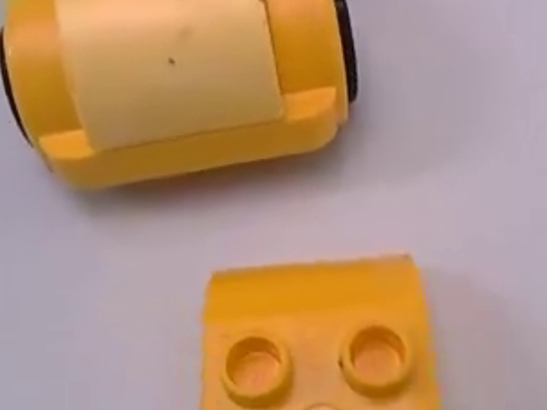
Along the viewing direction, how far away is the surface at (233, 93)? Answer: 11.4cm
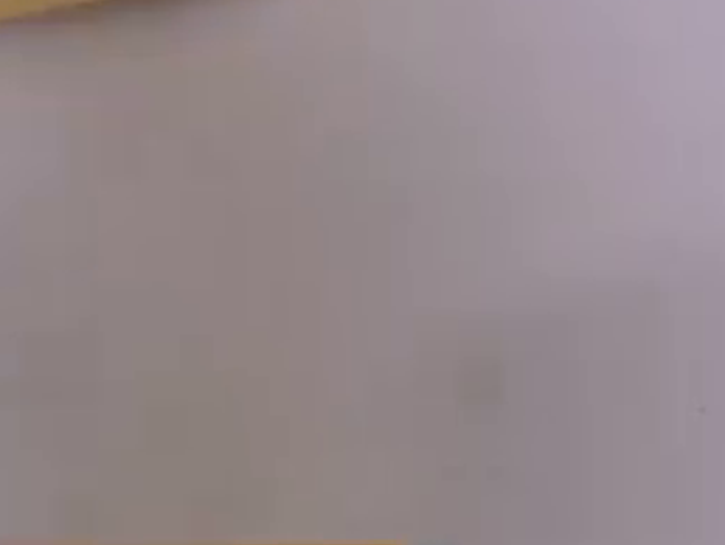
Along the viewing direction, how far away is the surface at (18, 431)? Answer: 14.3cm
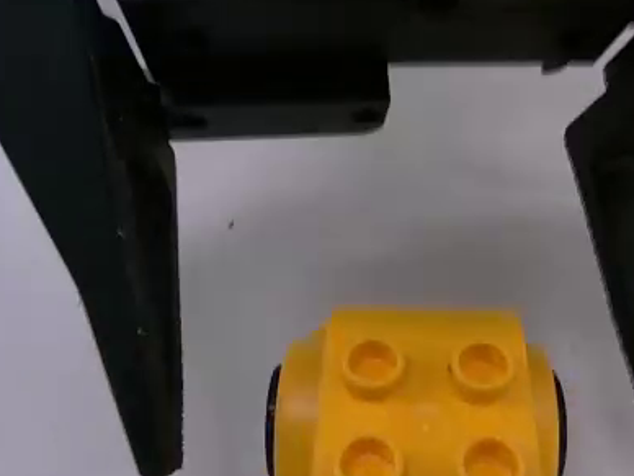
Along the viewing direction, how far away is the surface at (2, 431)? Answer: 16.2cm
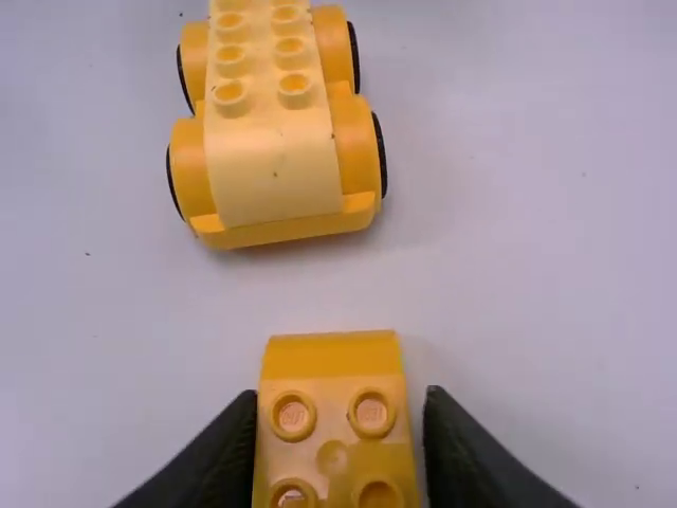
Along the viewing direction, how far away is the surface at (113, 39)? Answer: 19.1cm
